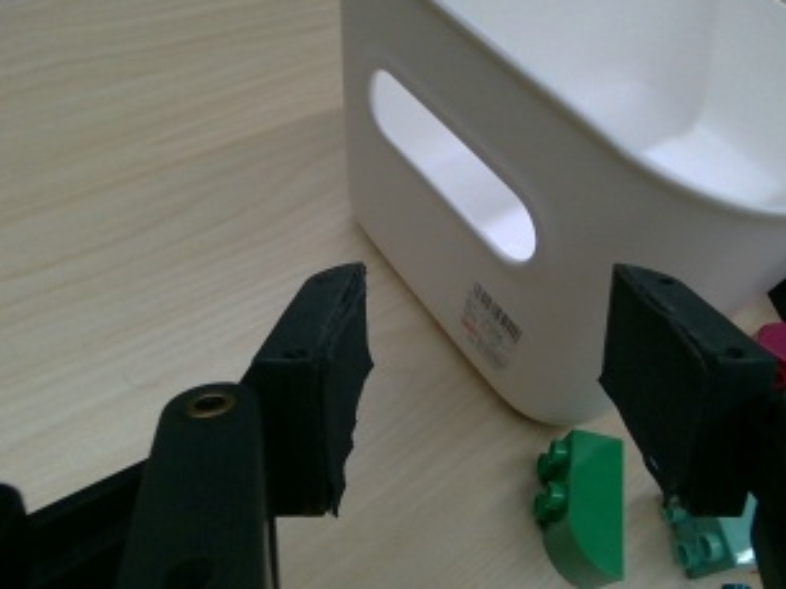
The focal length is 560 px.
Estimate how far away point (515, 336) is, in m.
0.192
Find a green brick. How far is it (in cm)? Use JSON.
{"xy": [587, 500], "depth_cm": 19.0}
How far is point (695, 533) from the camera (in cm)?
20.3
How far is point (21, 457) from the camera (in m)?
0.202
